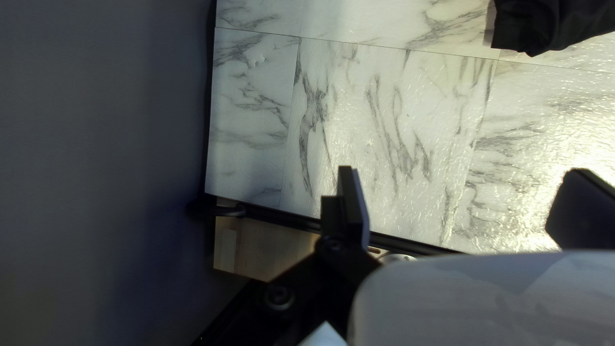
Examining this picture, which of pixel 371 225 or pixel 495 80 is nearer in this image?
pixel 495 80

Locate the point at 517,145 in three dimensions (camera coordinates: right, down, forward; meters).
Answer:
(0.316, -0.054, 0.525)

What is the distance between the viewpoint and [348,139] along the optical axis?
0.592m

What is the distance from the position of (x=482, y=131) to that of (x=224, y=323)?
734mm

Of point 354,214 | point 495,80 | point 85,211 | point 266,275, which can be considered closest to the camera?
point 354,214

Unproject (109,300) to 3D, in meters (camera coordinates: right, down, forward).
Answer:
(-0.317, 0.189, 0.551)

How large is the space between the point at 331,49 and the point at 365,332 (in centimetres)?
55.5

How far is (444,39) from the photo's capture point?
51.8 cm

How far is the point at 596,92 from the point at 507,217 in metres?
0.213

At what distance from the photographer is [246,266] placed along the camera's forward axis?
717mm

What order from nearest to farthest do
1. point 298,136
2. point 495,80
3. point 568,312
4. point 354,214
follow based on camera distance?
point 568,312 < point 354,214 < point 495,80 < point 298,136

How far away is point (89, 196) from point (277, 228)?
1.045ft

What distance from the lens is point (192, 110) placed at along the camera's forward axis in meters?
0.623

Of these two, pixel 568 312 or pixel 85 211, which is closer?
pixel 568 312

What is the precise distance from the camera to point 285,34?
0.578 m

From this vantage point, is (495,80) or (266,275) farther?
(266,275)

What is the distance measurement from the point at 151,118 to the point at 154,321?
389 mm

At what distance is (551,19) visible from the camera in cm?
43.8

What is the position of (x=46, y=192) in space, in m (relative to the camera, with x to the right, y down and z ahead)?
(-0.321, 0.014, 0.422)

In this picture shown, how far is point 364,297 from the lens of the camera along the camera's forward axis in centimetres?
7.5

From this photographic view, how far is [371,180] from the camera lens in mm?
597

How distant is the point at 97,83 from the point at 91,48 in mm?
43

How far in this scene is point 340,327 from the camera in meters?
0.105
